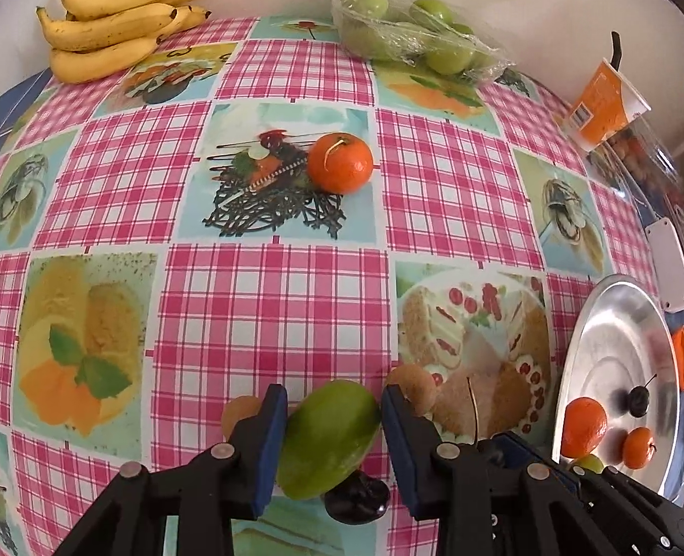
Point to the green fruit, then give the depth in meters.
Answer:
[329,440], 0.104 meters

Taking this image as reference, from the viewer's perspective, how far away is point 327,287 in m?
0.158

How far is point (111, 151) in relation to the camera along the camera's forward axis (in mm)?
169

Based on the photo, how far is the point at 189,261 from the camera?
5.98 inches

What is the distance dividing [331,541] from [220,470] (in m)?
0.098

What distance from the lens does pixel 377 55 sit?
0.230 meters

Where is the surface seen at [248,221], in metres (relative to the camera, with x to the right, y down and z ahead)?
(-0.051, -0.032, 0.165)

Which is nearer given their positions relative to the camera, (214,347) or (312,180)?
(214,347)

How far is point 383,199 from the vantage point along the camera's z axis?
185 millimetres

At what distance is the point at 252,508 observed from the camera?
5.8cm

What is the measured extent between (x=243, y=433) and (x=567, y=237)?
268 millimetres

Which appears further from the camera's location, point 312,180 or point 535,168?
point 535,168

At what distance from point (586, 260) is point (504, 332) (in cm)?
13.1

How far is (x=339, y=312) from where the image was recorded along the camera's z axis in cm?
15.5

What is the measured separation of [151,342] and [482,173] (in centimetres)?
24.3

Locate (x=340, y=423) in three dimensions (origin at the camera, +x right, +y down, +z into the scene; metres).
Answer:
(0.000, 0.055, 0.107)

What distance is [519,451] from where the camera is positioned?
106 millimetres

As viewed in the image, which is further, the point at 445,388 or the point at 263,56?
the point at 263,56
